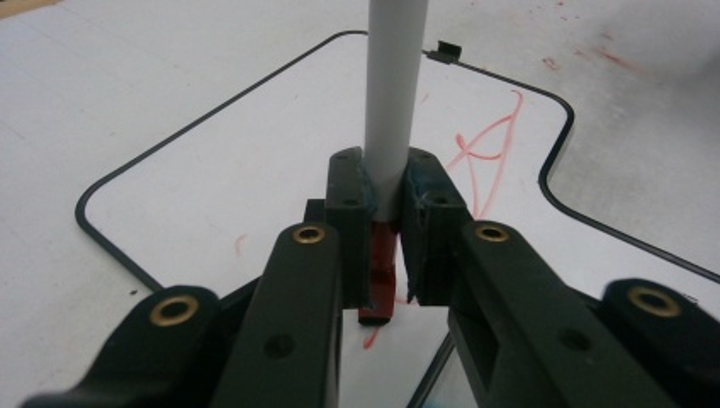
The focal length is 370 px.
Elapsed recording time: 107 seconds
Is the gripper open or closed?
The gripper is closed around an object.
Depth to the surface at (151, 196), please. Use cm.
15.9 centimetres
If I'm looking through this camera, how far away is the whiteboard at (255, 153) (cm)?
17.7 centimetres
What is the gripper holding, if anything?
A white and red marker
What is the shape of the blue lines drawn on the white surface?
The lines drawn on the white surface are red rather than blue, and they resemble a letter A.
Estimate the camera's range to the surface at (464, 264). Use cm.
7.6 centimetres
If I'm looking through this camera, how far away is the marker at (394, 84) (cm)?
8.6 centimetres
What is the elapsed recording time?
The elapsed recording time is 107 seconds.
